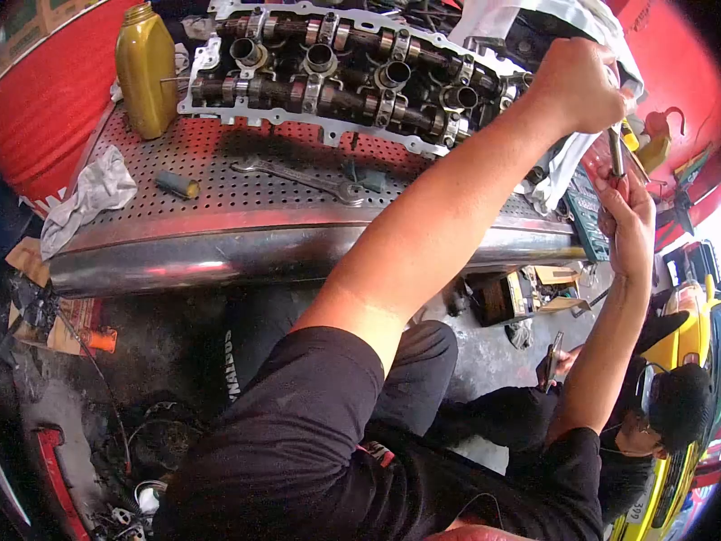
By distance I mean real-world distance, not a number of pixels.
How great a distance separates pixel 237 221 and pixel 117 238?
6.45 inches

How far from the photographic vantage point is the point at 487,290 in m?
1.029

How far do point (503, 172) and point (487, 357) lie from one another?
1085mm

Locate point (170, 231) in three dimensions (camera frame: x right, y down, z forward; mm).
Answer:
(-223, -49, 269)

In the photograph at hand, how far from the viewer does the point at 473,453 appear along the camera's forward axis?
86.3 cm

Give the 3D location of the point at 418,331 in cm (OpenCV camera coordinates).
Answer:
(13.2, 13.7, 60.7)

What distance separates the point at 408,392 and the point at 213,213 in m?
0.486

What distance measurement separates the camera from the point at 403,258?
19.8 centimetres

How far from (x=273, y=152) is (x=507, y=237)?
1.339 ft

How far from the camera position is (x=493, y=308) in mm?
1046

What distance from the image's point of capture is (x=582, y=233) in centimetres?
50.6

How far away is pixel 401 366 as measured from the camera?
0.560 meters

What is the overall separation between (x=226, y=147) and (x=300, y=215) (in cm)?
17.2

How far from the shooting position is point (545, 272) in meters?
1.131

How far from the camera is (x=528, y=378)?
1056 mm

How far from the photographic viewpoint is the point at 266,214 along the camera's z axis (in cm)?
31.3

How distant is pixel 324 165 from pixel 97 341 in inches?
38.96

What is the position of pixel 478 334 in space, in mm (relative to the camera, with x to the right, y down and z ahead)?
(509, 268, 1090)
